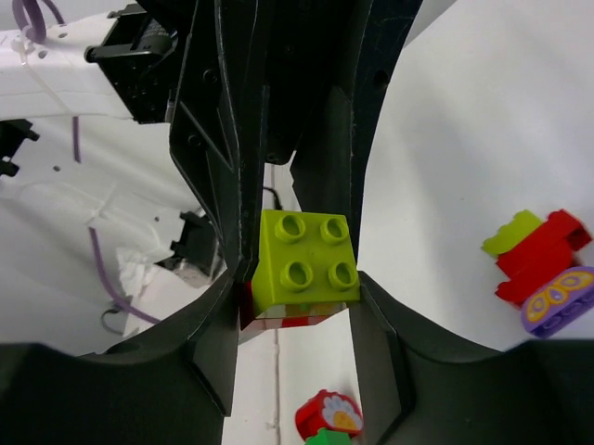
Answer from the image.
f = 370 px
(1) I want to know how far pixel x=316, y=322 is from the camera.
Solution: Roughly 5.3 inches.
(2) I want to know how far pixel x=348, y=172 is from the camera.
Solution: Roughly 5.5 inches.
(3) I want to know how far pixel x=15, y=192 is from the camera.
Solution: Roughly 14.9 inches.
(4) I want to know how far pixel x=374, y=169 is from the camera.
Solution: Roughly 19.6 inches.
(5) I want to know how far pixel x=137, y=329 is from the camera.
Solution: Roughly 35.6 inches.
